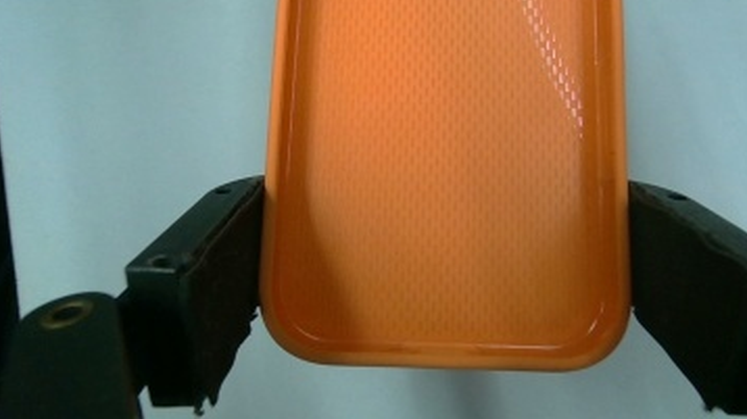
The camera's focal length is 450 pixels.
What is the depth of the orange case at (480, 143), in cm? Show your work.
Real size ≈ 6.7 cm
Endpoints: (270, 143), (622, 143)
Size in the image = 622 - 270 = 352 px
Depth = focal length × real size / size in the image = 450 × 6.7 / 352 = 8.6 cm
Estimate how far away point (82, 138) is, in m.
0.171
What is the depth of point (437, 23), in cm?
9.5
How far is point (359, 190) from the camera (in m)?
0.090
